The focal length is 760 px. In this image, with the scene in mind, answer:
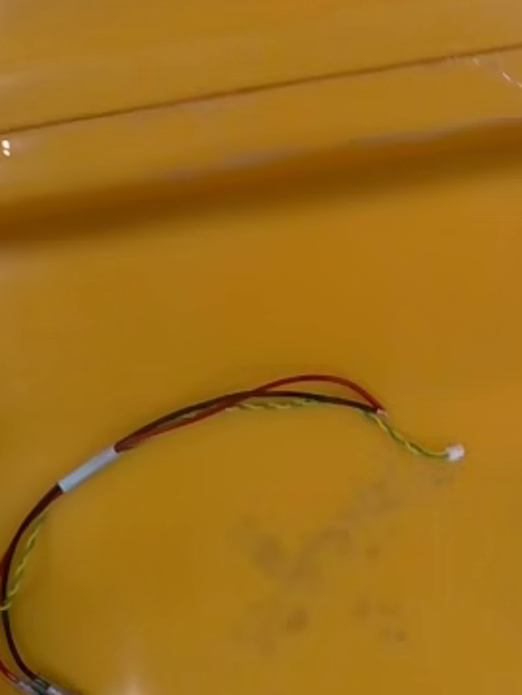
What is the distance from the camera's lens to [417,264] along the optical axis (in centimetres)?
24.7

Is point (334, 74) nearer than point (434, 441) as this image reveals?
Yes

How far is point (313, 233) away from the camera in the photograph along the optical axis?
246 millimetres

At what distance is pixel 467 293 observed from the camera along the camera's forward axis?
24.8cm

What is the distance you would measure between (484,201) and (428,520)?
0.112m

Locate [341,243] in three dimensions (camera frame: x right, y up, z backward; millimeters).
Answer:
(26, 34, -246)

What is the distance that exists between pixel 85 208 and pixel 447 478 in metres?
0.152

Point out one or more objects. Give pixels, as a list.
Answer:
- limp cable [218,407]

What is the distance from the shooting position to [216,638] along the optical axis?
279 mm

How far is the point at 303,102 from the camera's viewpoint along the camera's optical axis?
0.583 feet

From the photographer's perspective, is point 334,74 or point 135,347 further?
point 135,347

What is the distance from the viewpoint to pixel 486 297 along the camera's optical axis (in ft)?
0.813

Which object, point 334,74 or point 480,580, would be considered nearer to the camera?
point 334,74

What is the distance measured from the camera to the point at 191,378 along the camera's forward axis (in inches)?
10.17

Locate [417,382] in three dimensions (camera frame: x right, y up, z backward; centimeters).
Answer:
(5.3, -1.2, -25.5)

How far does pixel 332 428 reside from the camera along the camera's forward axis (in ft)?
0.852

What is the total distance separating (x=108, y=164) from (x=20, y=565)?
6.29 inches

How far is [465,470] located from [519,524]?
1.14 inches
